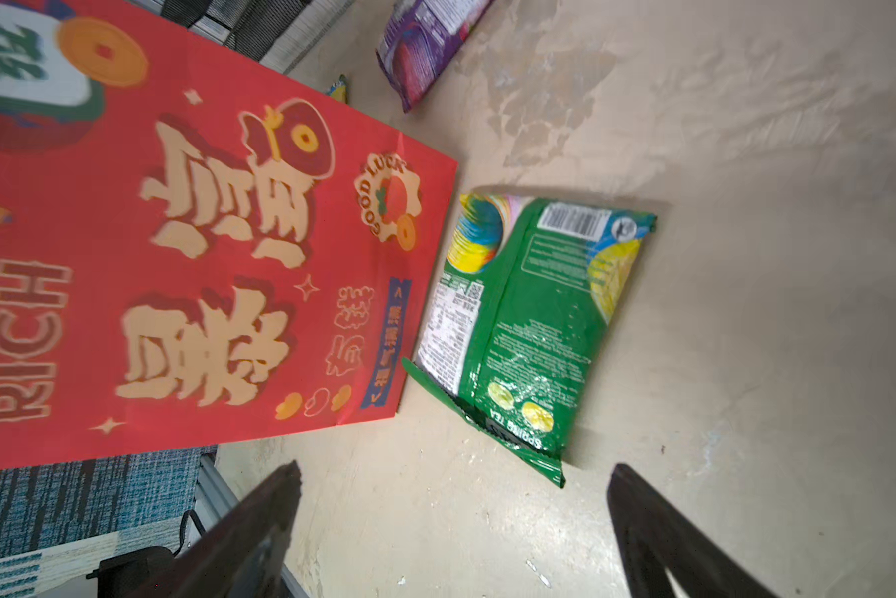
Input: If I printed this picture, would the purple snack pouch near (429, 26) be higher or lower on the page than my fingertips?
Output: higher
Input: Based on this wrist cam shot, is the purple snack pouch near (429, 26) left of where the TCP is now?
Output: yes
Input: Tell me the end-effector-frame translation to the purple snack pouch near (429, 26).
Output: 1.6 cm left, then 15.4 cm up, then 31.0 cm forward
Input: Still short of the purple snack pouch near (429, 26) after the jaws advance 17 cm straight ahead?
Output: yes
